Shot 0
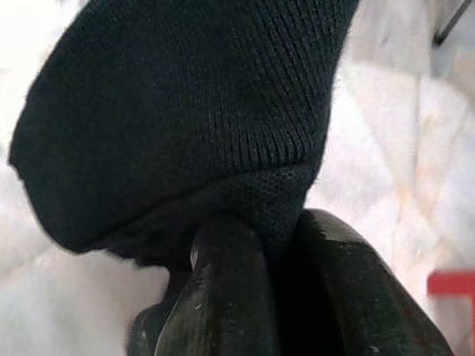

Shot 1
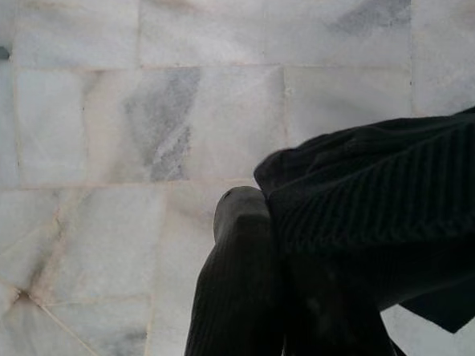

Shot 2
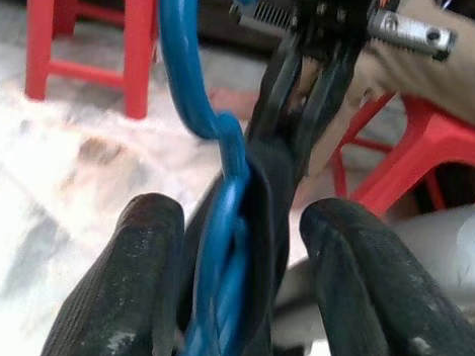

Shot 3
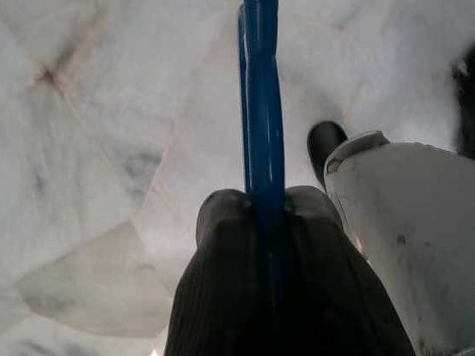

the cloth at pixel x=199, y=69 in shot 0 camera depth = 9 cm
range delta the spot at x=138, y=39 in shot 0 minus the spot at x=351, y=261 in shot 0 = 3 cm
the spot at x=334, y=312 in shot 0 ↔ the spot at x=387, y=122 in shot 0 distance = 104 cm
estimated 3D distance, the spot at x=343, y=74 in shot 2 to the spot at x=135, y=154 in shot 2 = 95 cm
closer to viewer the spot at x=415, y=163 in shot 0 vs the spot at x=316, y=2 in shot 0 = the spot at x=316, y=2 in shot 0
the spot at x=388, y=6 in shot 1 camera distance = 70 cm
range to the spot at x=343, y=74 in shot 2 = 22 cm
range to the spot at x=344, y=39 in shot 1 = 69 cm
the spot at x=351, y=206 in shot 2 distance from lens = 10 cm
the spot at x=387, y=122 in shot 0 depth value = 105 cm
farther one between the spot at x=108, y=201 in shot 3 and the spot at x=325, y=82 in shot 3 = the spot at x=108, y=201 in shot 3
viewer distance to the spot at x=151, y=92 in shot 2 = 129 cm
